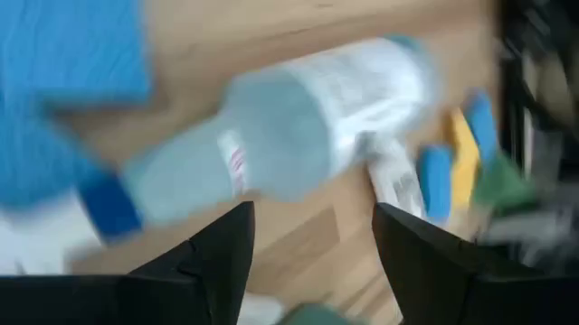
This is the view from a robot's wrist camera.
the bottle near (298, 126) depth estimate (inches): 6.4
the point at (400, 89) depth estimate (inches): 7.8
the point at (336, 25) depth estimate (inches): 11.0
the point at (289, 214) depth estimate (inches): 10.5
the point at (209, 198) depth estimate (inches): 5.8
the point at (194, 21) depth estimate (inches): 7.9
